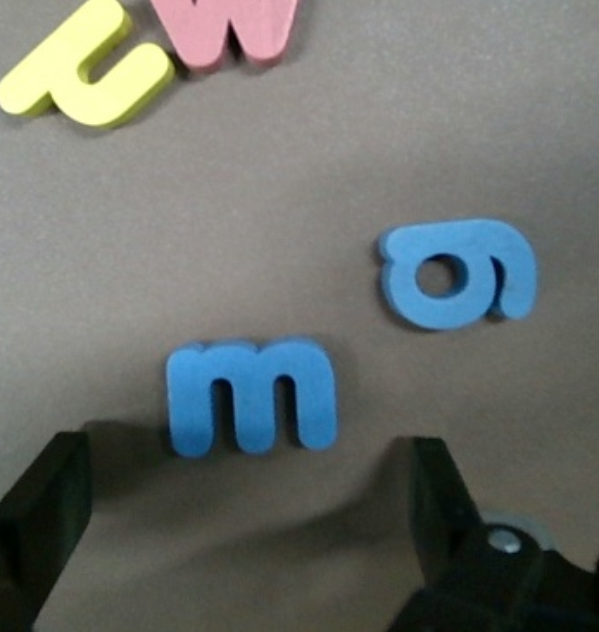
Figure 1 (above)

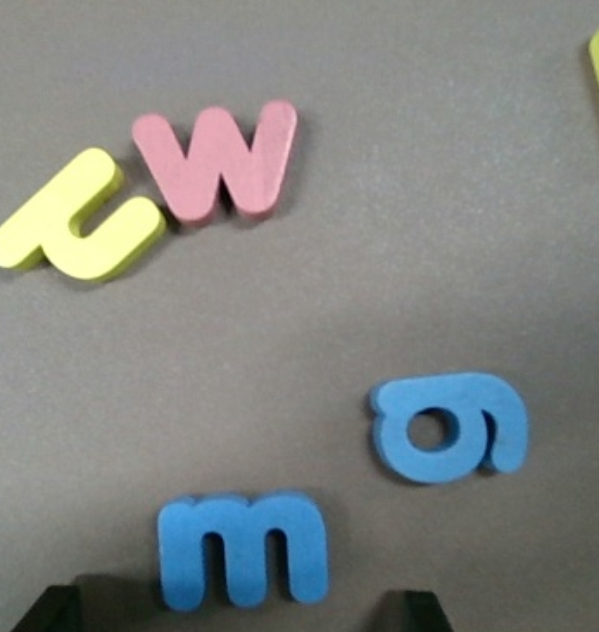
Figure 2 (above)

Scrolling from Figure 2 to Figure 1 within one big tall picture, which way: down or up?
Down
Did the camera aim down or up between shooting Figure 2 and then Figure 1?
Down
